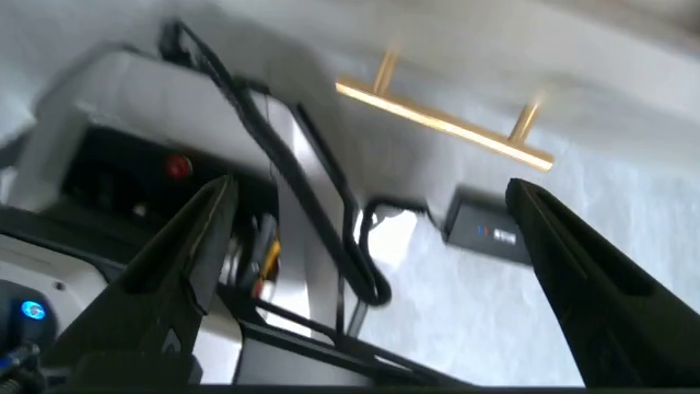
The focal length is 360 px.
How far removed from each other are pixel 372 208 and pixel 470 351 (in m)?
0.396

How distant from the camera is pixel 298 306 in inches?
19.08

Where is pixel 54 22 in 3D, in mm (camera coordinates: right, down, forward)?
(-573, -340, 694)

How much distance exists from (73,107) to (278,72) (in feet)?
1.073

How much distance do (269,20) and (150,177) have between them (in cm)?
36.4

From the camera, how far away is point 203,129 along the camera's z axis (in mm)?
436

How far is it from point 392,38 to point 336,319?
484 millimetres

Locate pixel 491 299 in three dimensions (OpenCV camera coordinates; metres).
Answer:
(0.300, 0.214, 0.738)

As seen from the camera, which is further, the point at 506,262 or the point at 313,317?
the point at 506,262

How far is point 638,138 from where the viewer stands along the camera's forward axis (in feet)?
2.047

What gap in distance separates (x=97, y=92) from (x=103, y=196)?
0.139 metres

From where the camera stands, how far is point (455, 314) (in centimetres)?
75.8

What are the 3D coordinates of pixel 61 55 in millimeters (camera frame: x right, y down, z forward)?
(-567, -280, 704)

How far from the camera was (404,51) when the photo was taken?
0.644 metres

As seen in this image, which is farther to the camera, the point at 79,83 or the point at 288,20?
the point at 288,20

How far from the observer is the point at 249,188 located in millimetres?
461

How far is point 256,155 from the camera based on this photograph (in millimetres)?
440

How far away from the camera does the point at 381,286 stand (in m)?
0.524

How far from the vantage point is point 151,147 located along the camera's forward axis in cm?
45.3
